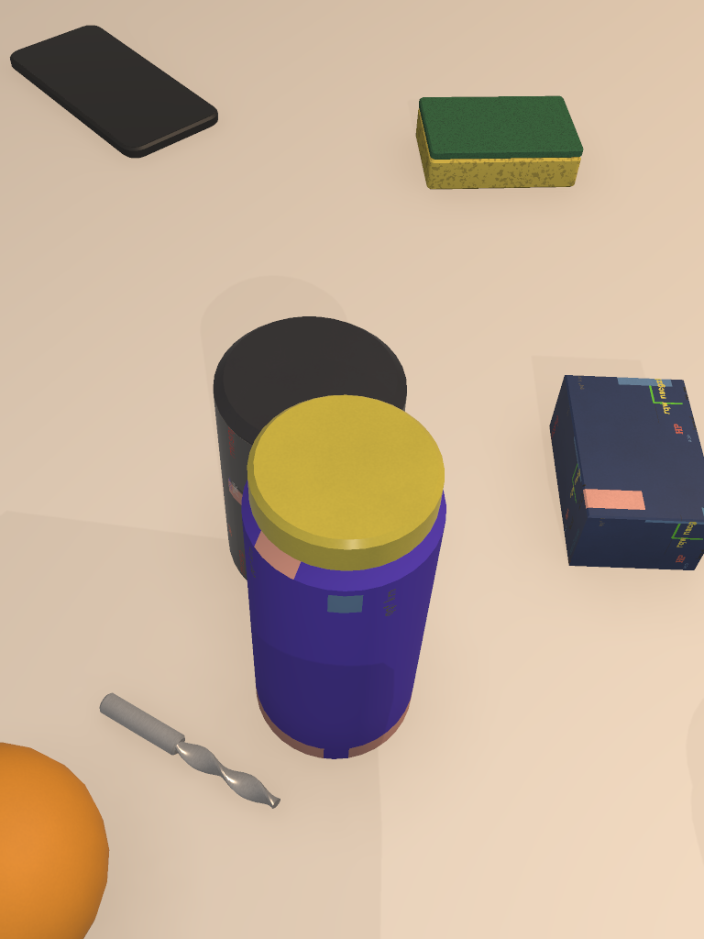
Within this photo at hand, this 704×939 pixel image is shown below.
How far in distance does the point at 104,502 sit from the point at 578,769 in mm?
244

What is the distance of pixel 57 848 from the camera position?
305mm

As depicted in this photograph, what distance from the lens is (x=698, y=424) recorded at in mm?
514

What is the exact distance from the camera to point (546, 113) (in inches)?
25.23

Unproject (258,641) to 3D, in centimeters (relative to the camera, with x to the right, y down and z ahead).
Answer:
(-3.3, 6.0, 34.5)

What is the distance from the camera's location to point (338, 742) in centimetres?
37.4

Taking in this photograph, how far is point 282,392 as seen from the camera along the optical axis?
36.6 cm

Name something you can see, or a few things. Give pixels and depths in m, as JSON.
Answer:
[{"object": "sponge", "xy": [497, 142], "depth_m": 0.617}, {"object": "jar", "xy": [340, 568], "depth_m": 0.284}]

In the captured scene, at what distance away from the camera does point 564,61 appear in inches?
29.08

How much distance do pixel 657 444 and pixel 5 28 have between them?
1.921 feet

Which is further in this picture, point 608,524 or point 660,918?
point 608,524

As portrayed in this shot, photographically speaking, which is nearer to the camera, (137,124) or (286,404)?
(286,404)

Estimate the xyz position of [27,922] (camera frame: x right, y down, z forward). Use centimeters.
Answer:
(-9.7, 13.6, 29.4)

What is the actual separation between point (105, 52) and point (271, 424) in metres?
0.517

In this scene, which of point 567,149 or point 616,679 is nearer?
point 616,679

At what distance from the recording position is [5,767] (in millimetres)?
316

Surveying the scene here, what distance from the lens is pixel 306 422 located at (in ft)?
0.993

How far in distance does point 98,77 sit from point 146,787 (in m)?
0.508
